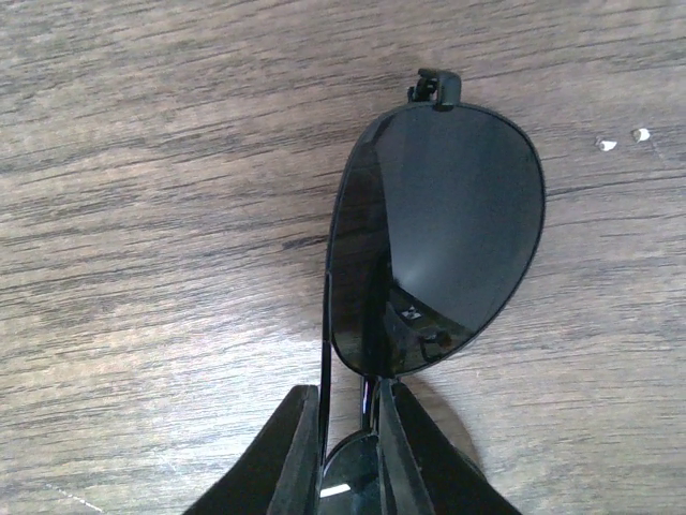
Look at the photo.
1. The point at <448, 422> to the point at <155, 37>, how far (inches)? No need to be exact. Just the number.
5
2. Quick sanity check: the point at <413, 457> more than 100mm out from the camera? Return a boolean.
False
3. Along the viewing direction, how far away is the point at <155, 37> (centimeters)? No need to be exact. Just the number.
10
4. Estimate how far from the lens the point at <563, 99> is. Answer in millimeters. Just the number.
96
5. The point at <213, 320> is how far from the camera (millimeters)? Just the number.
114
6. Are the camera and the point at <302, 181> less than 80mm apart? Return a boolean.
False
